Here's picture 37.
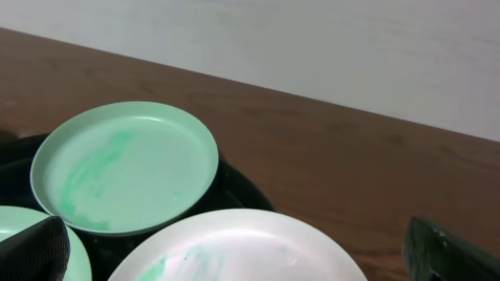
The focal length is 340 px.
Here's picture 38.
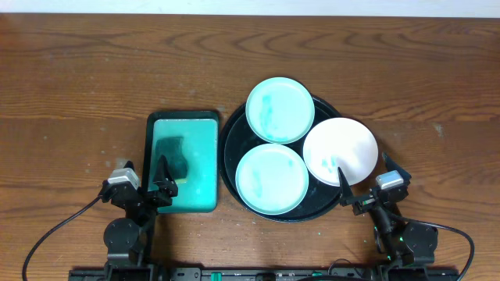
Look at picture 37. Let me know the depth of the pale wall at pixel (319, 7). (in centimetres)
Approximately 53.8 cm.
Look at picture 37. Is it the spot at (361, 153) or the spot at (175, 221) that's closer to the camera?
The spot at (175, 221).
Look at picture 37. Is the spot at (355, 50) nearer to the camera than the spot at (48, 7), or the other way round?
The spot at (355, 50).
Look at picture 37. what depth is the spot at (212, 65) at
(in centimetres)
Approximately 63.4 cm.
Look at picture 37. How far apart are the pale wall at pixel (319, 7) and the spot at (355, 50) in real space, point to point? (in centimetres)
Approximately 9.2 cm.
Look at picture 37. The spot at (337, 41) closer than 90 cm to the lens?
Yep.
